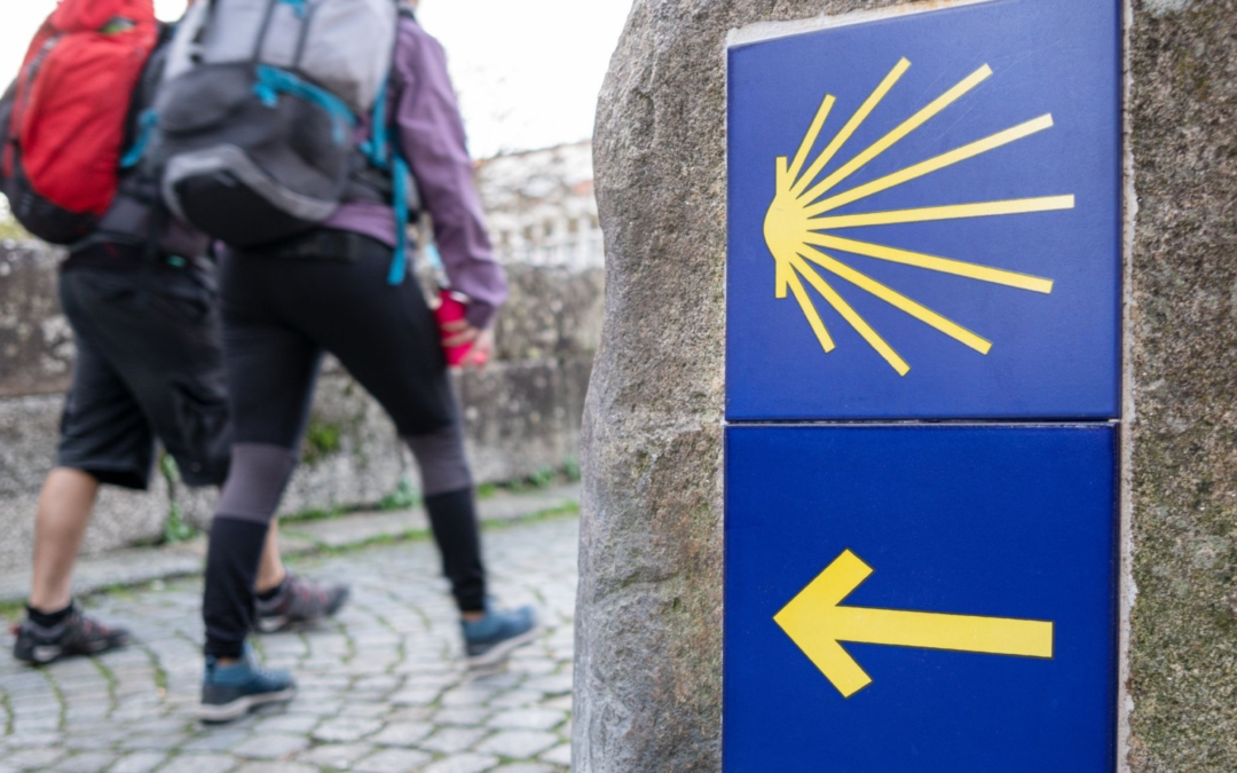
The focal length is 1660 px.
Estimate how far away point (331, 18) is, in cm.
347.1
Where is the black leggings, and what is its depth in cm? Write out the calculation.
Location: (281, 402)
Edge pixels: (236, 654), (352, 238)
Apparent size = √((352 - 236)² + (654 - 238)²) = 432 px
True size ≈ 94.0 cm
Distance = focal length · true size / apparent size = 1660 · 94.0 / 432 = 361.2 cm
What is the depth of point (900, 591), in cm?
258.0
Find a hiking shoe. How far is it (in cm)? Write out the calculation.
Location: (65, 639)
Edge pixels: (13, 646), (127, 633)
Apparent size = √((127 - 13)² + (646 - 633)²) = 115 px
True size ≈ 27.9 cm
Distance = focal length · true size / apparent size = 1660 · 27.9 / 115 = 402.7 cm
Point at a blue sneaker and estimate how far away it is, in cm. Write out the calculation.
Location: (242, 689)
Edge pixels: (202, 697), (291, 678)
Apparent size = √((291 - 202)² + (697 - 678)²) = 91 px
True size ≈ 19.6 cm
Distance = focal length · true size / apparent size = 1660 · 19.6 / 91 = 357.5 cm
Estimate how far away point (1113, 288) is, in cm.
247.3
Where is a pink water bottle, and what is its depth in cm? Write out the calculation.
Location: (451, 314)
Edge pixels: (447, 288), (457, 365)
Apparent size = √((457 - 447)² + (365 - 288)²) = 78 px
True size ≈ 17.4 cm
Distance = focal length · true size / apparent size = 1660 · 17.4 / 78 = 370.3 cm
